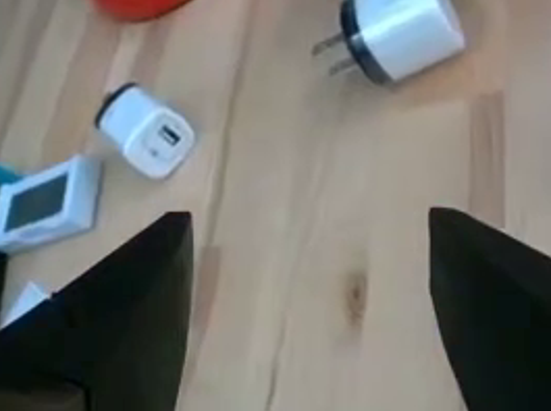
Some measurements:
**Compared with the left side of the image, does the right side show more or less of the white plug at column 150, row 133?**
Less

**If this photo were printed on thin paper and viewed from the front, which side would the white plug be on, left or right?**
Left

